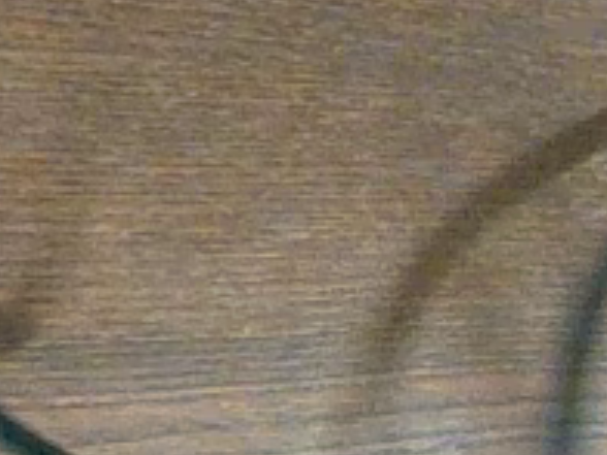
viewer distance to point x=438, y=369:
21.2 cm
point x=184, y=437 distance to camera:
18.9 cm
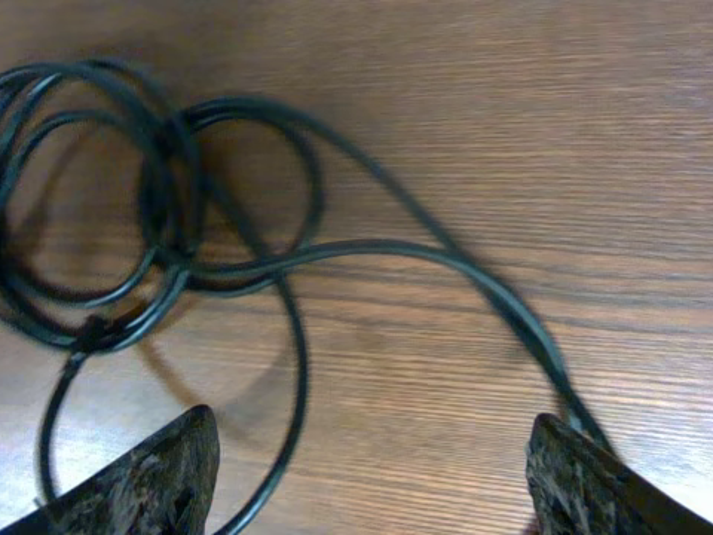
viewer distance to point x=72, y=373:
25.0 cm
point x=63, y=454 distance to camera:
25.0 cm
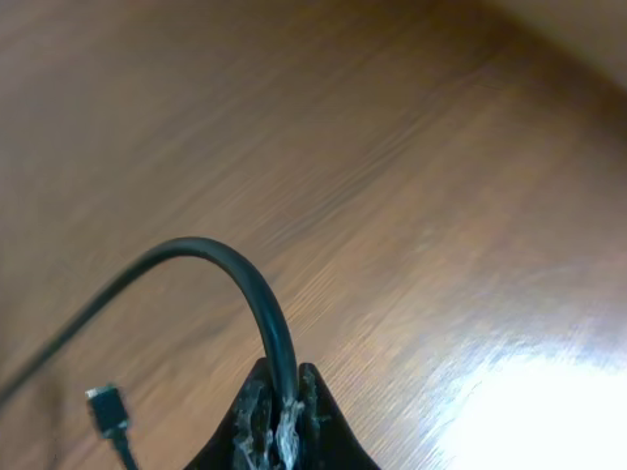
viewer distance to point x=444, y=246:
33.8 cm
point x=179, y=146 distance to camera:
34.2 cm
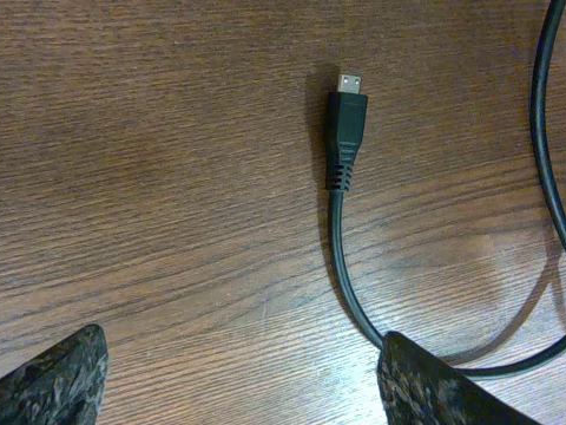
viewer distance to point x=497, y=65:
18.7 cm
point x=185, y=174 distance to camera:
14.0 cm
